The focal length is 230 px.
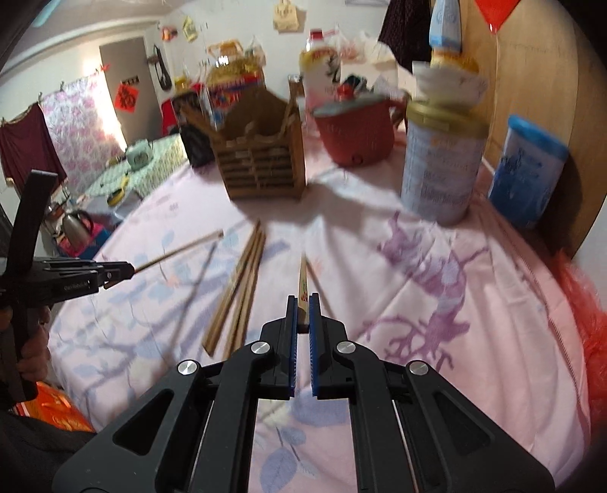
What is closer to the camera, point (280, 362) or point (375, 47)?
point (280, 362)

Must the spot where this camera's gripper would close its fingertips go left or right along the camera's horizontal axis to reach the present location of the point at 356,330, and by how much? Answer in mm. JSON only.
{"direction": "right", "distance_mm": 53}

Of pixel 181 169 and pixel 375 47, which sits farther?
pixel 375 47

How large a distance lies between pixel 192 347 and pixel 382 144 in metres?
0.47

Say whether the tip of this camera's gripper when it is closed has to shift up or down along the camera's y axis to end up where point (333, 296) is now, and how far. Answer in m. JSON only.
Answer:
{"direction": "down", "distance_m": 0.025}

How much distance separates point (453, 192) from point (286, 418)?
350 millimetres

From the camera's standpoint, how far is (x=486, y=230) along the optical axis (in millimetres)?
275

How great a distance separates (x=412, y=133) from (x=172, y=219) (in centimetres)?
45.7

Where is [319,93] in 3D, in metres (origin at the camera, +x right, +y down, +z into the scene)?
(0.038, -0.372, 0.495)

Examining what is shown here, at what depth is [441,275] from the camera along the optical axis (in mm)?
253

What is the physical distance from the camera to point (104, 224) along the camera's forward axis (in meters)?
1.20

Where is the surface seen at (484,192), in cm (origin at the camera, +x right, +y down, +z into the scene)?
(36.0, -10.2, 35.7)

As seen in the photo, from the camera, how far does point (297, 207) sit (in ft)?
1.28

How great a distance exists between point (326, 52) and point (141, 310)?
640 mm

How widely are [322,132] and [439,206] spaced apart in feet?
0.88

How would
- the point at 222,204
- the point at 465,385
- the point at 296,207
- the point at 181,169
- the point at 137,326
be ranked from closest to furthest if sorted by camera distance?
the point at 465,385 < the point at 137,326 < the point at 296,207 < the point at 222,204 < the point at 181,169

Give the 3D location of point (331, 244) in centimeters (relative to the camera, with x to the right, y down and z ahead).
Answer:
(3.8, 0.2, 31.8)

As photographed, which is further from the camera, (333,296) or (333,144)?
(333,144)

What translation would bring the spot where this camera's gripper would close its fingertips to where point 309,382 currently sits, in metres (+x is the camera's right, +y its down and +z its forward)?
(0.004, 0.096, 0.065)

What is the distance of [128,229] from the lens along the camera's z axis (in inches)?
16.17

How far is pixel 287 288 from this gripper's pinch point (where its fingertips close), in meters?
0.15

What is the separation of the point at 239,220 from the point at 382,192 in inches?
9.99

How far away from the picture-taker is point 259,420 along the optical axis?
0.17 m

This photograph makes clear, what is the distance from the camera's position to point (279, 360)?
0.233ft

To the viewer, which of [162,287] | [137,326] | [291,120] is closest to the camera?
[137,326]

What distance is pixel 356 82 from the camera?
1031mm

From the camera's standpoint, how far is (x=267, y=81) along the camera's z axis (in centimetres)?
215.4
